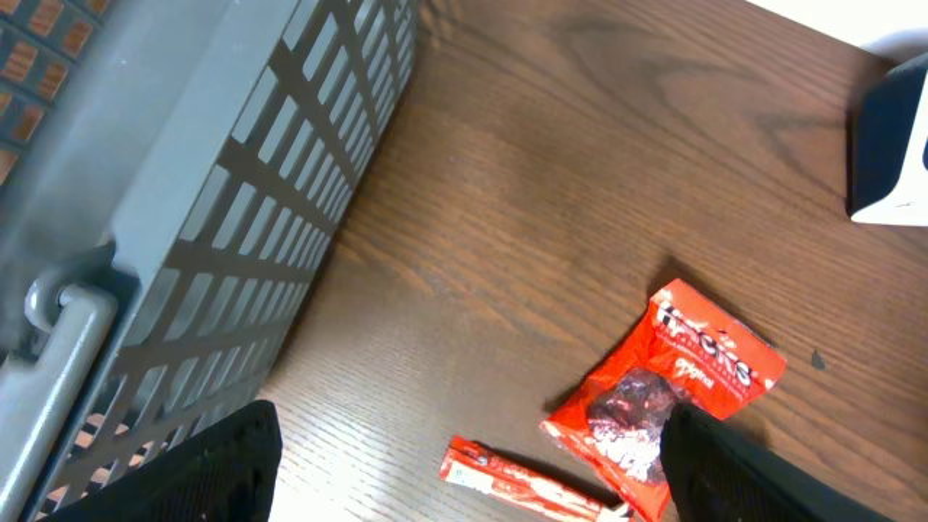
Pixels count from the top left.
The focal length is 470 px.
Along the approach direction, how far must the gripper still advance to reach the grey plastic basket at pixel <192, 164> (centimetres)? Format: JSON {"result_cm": 4.7}
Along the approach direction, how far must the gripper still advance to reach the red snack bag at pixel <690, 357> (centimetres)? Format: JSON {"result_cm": 21.1}
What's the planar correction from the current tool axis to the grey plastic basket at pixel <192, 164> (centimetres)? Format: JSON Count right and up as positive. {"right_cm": -6.9, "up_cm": 4.2}
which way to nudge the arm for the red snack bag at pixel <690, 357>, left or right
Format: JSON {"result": "right"}
